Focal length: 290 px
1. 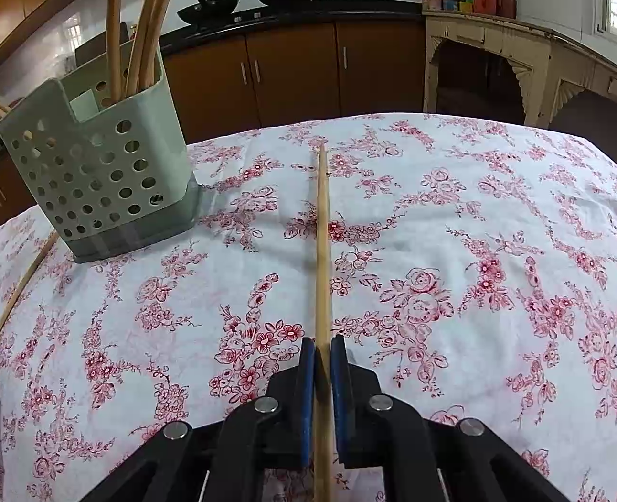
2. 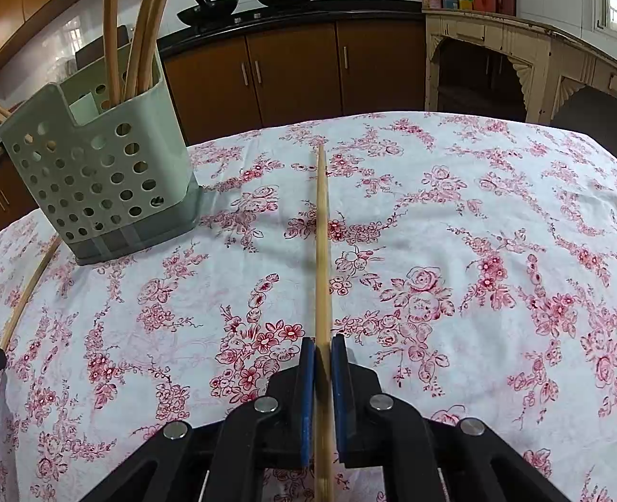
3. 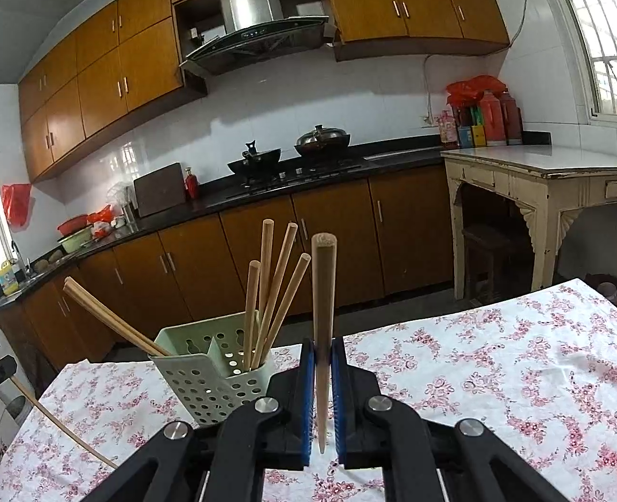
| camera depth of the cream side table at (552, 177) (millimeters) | 549 |
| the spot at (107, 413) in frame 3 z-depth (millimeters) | 371 |
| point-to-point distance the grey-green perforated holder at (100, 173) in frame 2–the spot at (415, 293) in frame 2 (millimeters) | 204 |
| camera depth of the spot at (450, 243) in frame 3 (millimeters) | 1476 |
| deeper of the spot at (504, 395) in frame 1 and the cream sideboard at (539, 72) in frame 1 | cream sideboard at (539, 72) in frame 1 |
